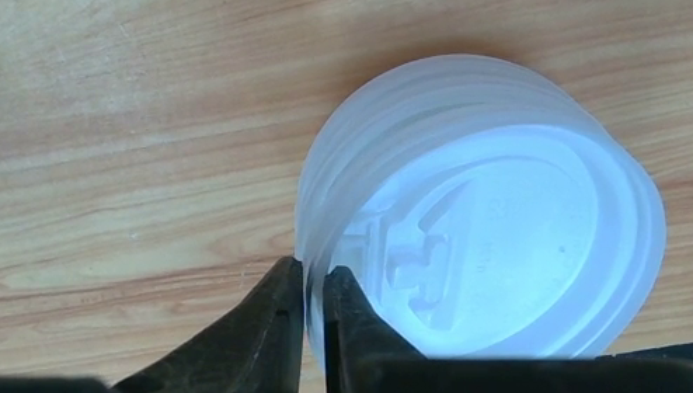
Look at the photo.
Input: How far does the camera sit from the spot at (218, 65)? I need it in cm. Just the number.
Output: 17.7
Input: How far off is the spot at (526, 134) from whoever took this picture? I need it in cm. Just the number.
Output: 13.6
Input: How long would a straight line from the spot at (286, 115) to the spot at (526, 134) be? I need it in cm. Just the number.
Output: 7.7
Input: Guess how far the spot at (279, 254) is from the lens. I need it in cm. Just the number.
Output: 20.8
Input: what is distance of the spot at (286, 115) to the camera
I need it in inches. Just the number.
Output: 7.3
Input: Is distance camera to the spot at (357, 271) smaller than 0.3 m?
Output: yes
